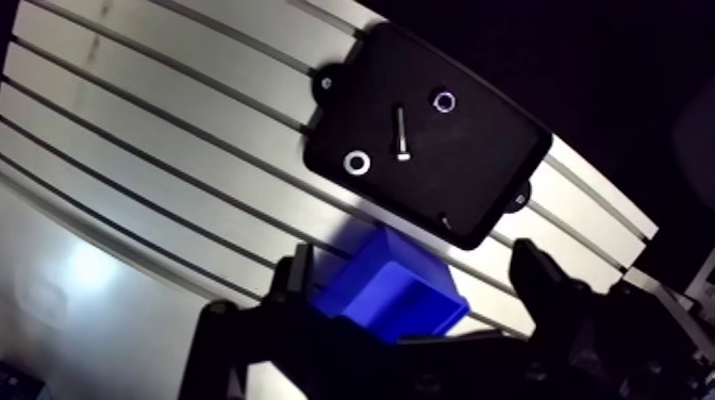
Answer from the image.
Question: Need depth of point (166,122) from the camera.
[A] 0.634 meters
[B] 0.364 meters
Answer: B

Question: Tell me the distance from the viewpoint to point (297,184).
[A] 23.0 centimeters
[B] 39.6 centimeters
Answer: B

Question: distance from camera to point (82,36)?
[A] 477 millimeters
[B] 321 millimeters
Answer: B

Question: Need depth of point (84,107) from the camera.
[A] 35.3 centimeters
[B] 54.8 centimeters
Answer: A

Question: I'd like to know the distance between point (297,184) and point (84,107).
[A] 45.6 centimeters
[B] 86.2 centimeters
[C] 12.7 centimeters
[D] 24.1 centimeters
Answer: D

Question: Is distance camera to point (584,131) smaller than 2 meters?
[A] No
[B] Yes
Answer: B

